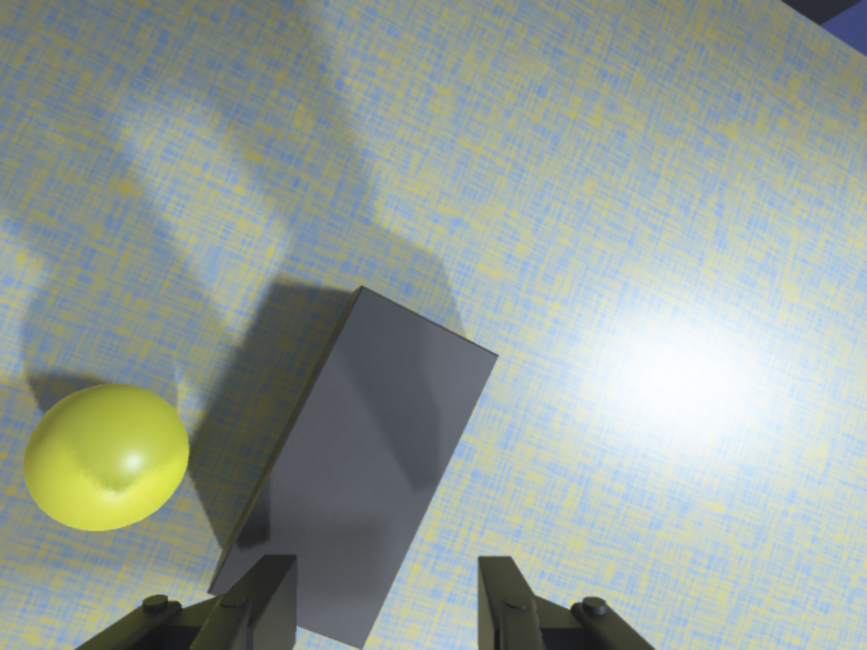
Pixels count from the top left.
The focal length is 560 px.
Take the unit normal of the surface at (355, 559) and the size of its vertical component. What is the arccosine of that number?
0°

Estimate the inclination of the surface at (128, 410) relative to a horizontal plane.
53°

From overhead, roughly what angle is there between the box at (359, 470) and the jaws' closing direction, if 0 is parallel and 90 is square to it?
64°

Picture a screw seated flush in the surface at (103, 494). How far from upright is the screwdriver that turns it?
22°

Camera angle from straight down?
13°

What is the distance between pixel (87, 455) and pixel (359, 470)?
6.9 cm

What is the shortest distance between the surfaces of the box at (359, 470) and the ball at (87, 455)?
2.0 cm

